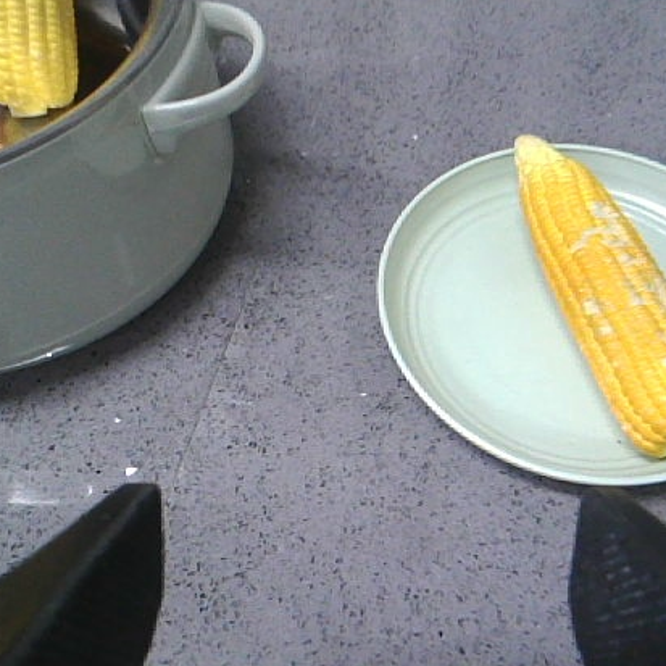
Ignoring sideways offset, the pot located at (18, 239) is ahead of the fingertips along the tool axis by 19.7 cm.
Ignoring sideways offset, the green plate located at (474, 328) is ahead of the fingertips along the tool axis by 26.6 cm.
Ignoring sideways offset, the corn located at (660, 376) is ahead of the fingertips along the tool axis by 20.0 cm.
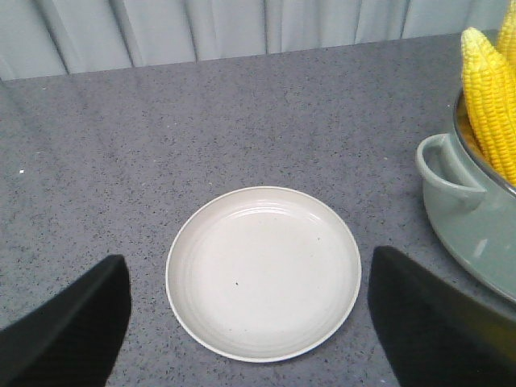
Ignoring sideways offset, the pale green electric pot located at (470, 201) is ahead of the fingertips along the tool axis by 19.8 cm.
Ignoring sideways offset, the corn located at (488, 72) is ahead of the fingertips along the tool axis by 23.8 cm.
Ignoring sideways offset, the white plate located at (264, 269) is ahead of the fingertips along the tool axis by 24.8 cm.
